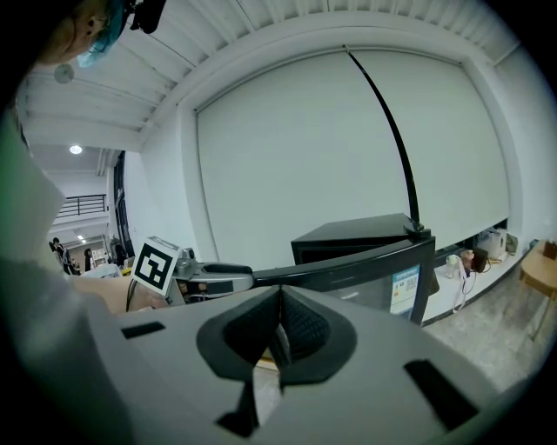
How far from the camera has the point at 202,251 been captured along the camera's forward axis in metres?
1.10

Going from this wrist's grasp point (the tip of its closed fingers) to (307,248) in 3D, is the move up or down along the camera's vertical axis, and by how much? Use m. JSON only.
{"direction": "down", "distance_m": 0.033}

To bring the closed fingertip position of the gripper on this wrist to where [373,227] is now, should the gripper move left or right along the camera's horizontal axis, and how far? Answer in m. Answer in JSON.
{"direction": "right", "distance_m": 0.300}

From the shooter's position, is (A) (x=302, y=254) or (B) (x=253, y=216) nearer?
(A) (x=302, y=254)

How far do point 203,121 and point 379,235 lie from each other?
181.6 centimetres

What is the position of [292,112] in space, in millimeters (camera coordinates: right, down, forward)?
(90, -879, 877)

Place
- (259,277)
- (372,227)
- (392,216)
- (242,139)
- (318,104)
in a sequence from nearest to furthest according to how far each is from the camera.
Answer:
(259,277) < (372,227) < (392,216) < (318,104) < (242,139)

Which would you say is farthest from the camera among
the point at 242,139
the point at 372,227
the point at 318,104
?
the point at 242,139

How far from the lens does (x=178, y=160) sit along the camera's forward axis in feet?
3.36

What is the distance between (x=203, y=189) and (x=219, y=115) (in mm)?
797

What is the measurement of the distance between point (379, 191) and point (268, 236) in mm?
911

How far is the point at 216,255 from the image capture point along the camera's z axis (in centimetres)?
123.0

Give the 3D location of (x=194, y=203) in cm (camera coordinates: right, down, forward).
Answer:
(-82.3, -16.7, 110.4)

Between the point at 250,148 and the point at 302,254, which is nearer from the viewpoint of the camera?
the point at 302,254

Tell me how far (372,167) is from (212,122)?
5.093 ft

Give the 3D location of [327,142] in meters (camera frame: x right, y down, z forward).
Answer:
(0.337, -0.582, 0.847)

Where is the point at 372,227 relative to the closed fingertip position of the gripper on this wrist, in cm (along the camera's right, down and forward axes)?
(29.8, -3.4, 26.8)

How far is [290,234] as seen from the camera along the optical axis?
101.6cm

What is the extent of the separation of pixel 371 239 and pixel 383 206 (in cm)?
73.9

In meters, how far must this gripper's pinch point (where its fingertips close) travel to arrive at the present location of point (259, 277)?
0.11

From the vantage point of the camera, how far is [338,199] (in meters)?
0.89

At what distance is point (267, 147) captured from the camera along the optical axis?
97.5cm

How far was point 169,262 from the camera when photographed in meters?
0.15

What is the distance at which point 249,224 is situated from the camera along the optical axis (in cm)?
110.5

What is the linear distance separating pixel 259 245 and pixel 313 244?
0.77 metres

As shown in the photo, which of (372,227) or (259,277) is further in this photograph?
(372,227)

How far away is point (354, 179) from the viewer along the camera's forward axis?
83.6 cm
